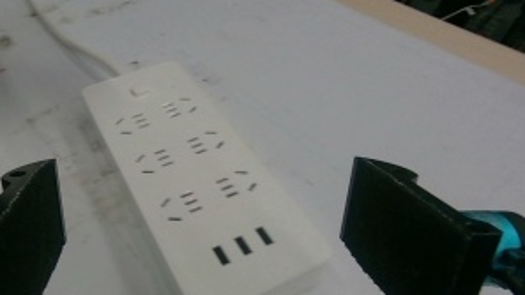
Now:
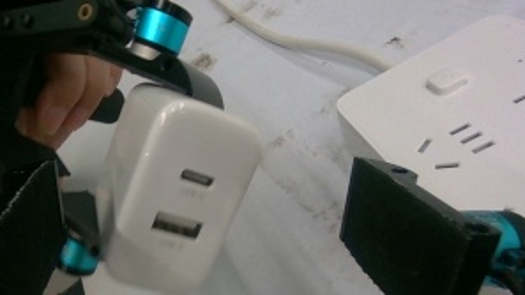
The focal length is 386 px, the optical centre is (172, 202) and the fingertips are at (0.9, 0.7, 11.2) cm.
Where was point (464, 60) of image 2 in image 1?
[150, 80]
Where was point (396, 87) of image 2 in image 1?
[117, 88]
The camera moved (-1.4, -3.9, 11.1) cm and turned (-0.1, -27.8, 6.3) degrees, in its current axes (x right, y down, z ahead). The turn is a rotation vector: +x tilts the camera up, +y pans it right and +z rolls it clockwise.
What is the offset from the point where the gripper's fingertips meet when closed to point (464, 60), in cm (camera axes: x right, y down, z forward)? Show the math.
Match in image 1: (150, 80)
Lens distortion: small
Without the rotation = (150, 80) rotated by (0.1, 27.8, -6.3) degrees = (332, 61)
Shift in x = 332 - 464 = -132 px
Pixels from centre = 332 - 172 = 160 px
Depth = (focal length * move right - pixels from centre * move ahead) / shift = (386 * (-1.4) - 160 * 11.1) / (-132) = (-540.4 - 1776) / (-132) = -2316.4 / (-132) = 17.5 cm
Right of the camera ~ 13.4 cm
Down from the camera ~ -6.5 cm
From the fingertips = (right, down, depth) - fingertips = (13.4, -6.5, 17.5) - (0.9, 0.7, 11.2) = (12.5, -7.2, 6.3) cm
Is that point where the fingertips would close? no
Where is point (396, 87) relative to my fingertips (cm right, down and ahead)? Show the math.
Match in image 1: (117, 88)
Lens distortion: small
Without the rotation = (117, 88) rotated by (0.1, 27.8, -6.3) degrees = (296, 79)
Shift in x = 296 - 396 = -100 px
Pixels from centre = 296 - 172 = 124 px
Depth = (focal length * move right - pixels from centre * move ahead) / shift = (386 * (-1.4) - 124 * 11.1) / (-100) = (-540.4 - 1376.4) / (-100) = -1916.8 / (-100) = 19.2 cm
Right of the camera ~ 11.3 cm
Down from the camera ~ -5.8 cm
From the fingertips = (right, down, depth) - fingertips = (11.3, -5.8, 19.2) - (0.9, 0.7, 11.2) = (10.4, -6.5, 8.0) cm
Is that point where the fingertips would close? no
